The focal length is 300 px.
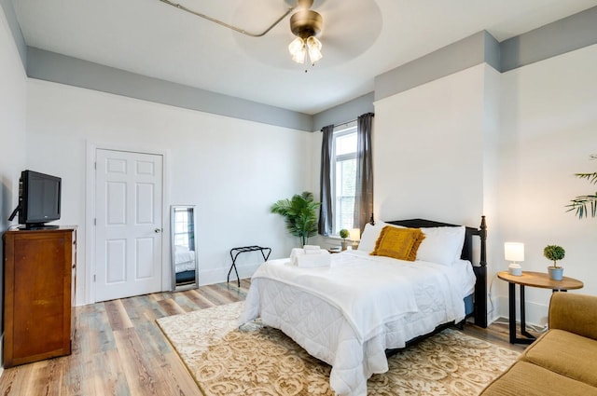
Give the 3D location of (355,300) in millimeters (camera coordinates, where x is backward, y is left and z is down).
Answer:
(-2037, -386, 691)

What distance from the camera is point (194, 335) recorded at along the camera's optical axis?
2.91m

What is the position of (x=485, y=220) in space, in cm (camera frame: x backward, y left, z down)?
(-323, -200, 24)

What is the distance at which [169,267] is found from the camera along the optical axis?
14.8 feet

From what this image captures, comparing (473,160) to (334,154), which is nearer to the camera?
(473,160)

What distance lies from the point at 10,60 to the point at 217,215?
9.93 ft

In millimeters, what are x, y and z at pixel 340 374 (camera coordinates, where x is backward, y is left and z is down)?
(-1857, -255, 1082)

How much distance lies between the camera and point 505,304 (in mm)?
3398

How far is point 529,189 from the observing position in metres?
3.24

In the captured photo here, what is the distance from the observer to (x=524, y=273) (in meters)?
2.97

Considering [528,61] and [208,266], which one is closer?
[528,61]

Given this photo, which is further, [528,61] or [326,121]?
[326,121]

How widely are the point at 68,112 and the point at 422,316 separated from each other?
15.1ft

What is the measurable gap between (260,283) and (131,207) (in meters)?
2.42

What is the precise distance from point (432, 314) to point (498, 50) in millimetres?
3047

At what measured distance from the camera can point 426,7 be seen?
2846mm

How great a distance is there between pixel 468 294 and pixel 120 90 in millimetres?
4973

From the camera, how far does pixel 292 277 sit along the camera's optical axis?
2.61m

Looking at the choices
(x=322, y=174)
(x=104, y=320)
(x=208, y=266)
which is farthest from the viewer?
(x=322, y=174)

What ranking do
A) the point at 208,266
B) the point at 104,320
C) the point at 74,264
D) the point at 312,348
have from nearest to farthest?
1. the point at 312,348
2. the point at 74,264
3. the point at 104,320
4. the point at 208,266

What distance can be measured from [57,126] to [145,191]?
4.18 feet

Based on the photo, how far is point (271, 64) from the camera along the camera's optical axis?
3629mm

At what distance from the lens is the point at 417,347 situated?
2.68 metres
